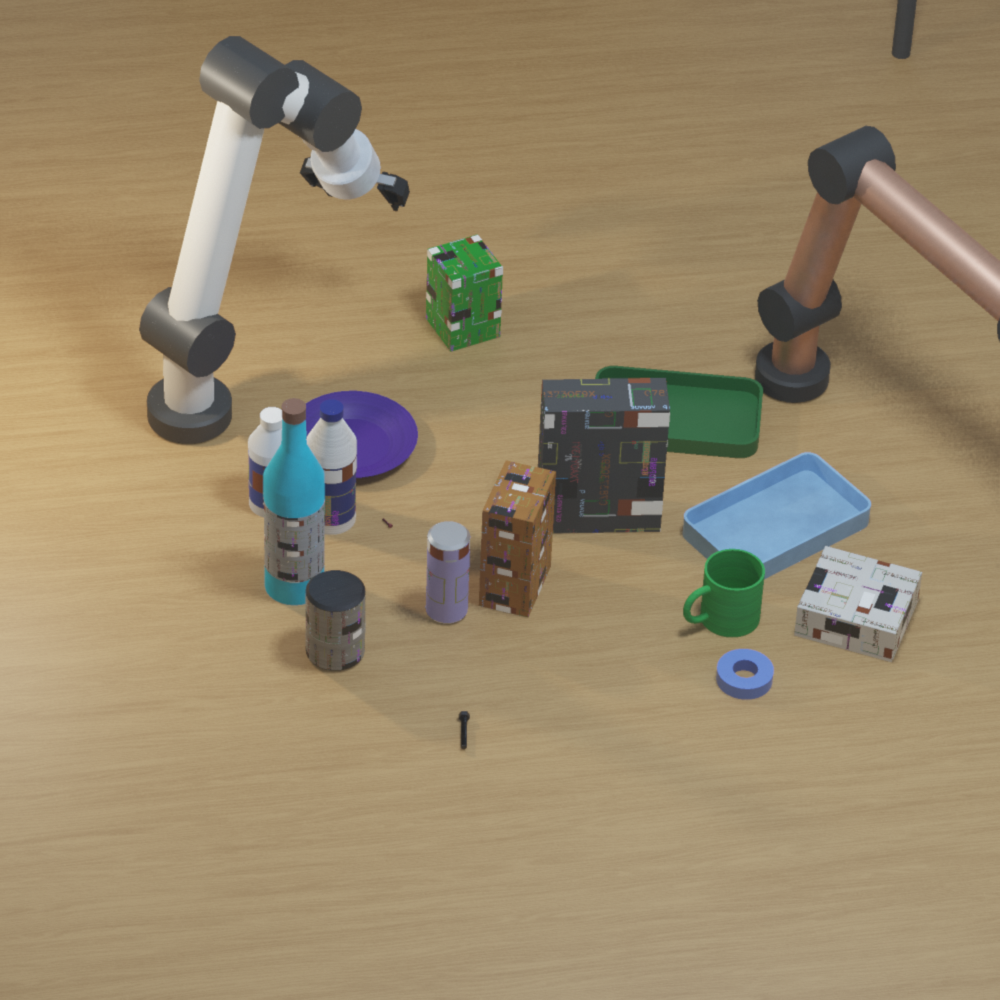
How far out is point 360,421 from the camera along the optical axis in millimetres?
5420

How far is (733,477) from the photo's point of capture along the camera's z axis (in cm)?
536.7

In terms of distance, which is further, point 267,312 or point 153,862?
point 267,312

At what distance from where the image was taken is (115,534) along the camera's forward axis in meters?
5.25

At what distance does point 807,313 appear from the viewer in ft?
17.67

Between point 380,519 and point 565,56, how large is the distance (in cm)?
104.7

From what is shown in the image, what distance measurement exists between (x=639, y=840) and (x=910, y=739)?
382mm

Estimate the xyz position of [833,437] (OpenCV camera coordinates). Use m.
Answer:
(0.443, -0.083, 5.432)

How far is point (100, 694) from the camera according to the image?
5037 mm

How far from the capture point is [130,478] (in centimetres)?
533.0

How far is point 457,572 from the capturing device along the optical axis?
5.09 m

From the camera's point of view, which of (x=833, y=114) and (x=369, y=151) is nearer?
(x=369, y=151)

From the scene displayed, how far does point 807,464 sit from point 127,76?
1.26 meters

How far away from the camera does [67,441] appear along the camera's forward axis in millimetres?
5379

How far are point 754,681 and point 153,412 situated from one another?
2.951 feet

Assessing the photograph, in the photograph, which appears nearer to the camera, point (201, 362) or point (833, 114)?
point (201, 362)

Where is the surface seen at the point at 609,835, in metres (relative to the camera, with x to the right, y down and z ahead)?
(0.131, 0.401, 4.889)
